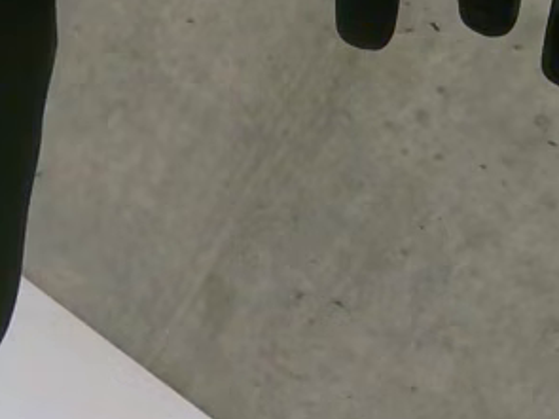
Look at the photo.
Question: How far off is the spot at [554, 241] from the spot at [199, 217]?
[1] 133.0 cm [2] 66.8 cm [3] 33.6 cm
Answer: 3

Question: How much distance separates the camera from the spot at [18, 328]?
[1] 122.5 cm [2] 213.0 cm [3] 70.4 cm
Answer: 3

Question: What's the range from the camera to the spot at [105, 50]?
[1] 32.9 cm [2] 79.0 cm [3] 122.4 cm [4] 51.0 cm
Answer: 2

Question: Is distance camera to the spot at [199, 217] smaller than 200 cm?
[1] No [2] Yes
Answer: 2

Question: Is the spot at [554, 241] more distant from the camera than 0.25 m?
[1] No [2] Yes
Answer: 2

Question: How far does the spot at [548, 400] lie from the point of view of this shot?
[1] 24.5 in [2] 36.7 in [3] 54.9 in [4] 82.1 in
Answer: 1

